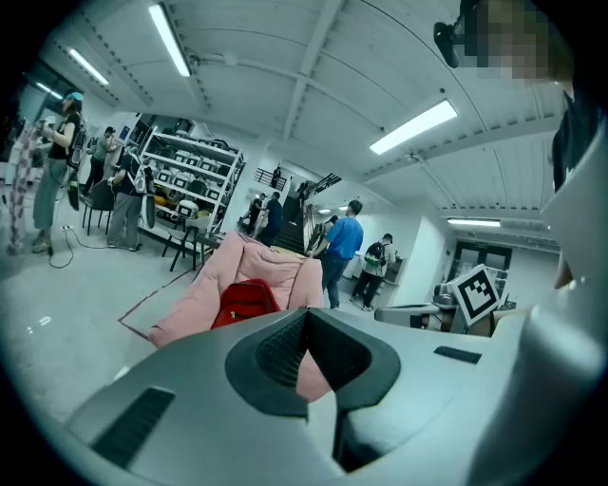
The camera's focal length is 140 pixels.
Prompt: Tell me how far into the scene the point at (309,213) sits, measured from the camera. Measure in meters. Answer in JSON.
Response: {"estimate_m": 5.16}

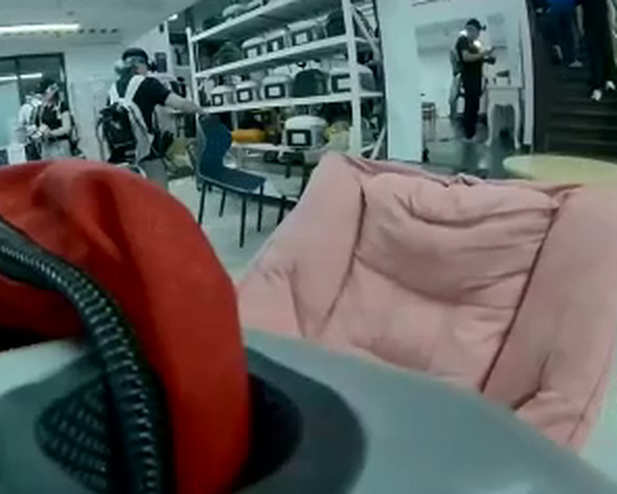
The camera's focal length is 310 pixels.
Prompt: Tell me how far into the scene the point at (445,280) sits, measured from the camera. Measure in meters. Answer in JSON.
Response: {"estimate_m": 0.64}

